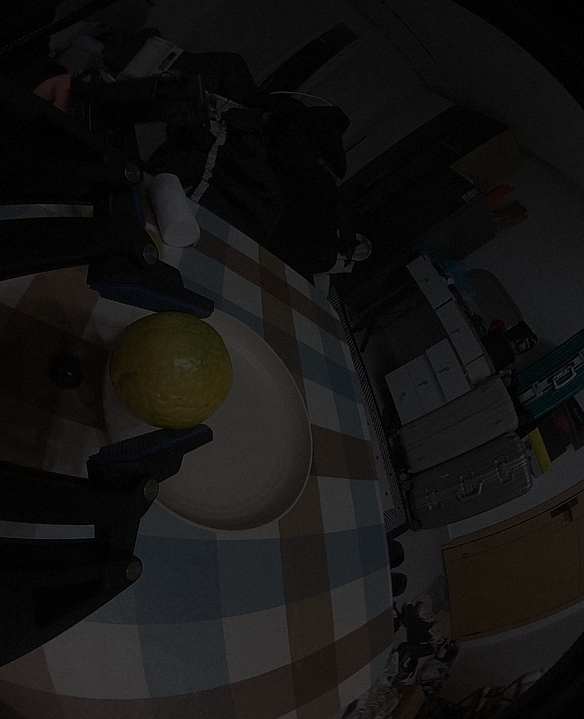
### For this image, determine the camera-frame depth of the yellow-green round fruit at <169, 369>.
9.2 centimetres

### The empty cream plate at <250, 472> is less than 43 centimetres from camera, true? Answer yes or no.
yes

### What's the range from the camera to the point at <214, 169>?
60.9 centimetres

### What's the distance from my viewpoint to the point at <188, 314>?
10.7 centimetres

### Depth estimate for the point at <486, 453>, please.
123.7 centimetres

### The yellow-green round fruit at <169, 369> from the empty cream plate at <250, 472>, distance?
17.1 centimetres

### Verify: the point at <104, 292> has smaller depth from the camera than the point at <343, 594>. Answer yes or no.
yes

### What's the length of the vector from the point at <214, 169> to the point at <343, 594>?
89.3 centimetres

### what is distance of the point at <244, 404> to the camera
27.4 centimetres

